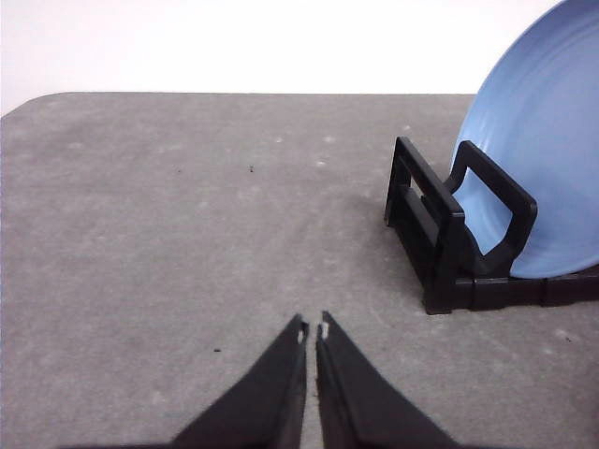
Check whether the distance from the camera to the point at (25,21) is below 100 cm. yes
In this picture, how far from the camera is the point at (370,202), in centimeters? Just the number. 41
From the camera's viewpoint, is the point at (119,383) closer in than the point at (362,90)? yes
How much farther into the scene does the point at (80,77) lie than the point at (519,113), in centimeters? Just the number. 32
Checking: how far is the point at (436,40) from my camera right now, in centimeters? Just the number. 66
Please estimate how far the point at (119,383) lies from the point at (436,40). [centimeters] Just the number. 64
